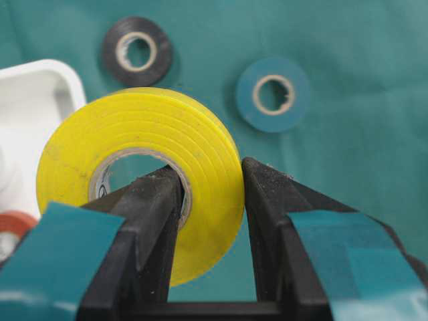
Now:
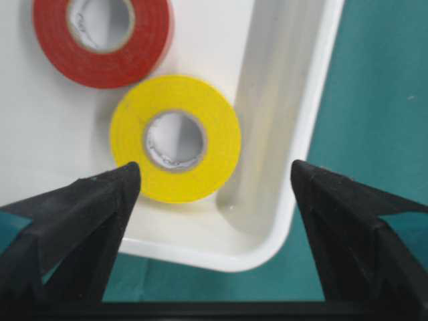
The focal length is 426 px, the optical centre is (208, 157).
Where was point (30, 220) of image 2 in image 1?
on the gripper
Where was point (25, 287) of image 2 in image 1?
on the gripper
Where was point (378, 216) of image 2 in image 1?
on the gripper
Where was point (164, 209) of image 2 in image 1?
out of view
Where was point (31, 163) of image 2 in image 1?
out of view
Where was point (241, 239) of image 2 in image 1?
out of view
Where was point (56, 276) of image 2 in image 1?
on the gripper
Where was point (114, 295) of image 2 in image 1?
out of view
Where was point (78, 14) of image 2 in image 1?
out of view
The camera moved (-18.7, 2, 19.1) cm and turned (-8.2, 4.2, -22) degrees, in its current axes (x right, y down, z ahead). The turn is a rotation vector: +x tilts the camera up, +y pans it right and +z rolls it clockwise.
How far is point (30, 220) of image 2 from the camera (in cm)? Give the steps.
Same point in image 1: it moves with the camera, so can't triangulate
Depth ≈ 10.1 cm
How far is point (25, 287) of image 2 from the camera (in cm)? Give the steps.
Same point in image 1: it moves with the camera, so can't triangulate
Depth ≈ 8.9 cm
